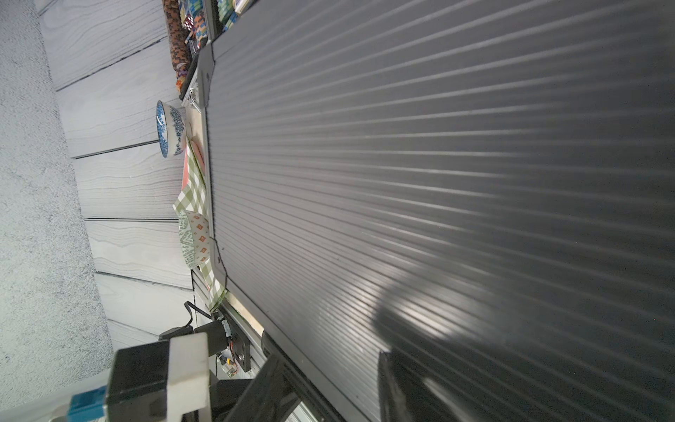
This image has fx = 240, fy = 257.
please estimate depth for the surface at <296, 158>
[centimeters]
11.2 centimeters.
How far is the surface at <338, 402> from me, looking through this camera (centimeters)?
12.5 centimeters.
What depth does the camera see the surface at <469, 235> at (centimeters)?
6.5 centimeters.
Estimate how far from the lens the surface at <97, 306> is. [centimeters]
77.3 centimeters.
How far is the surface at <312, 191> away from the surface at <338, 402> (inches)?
4.1 inches.
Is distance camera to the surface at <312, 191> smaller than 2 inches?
No.
